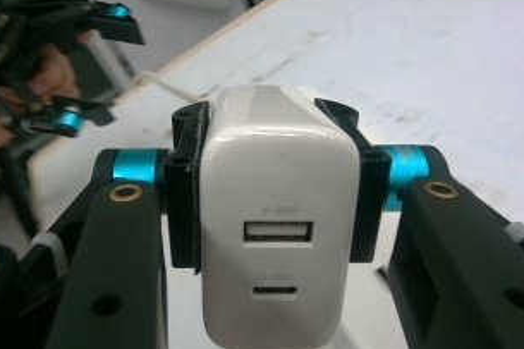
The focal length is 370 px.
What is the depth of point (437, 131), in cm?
26.0
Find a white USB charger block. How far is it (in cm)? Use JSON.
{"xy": [280, 167], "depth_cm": 7.6}
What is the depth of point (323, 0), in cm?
52.9
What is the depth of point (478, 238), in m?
0.063
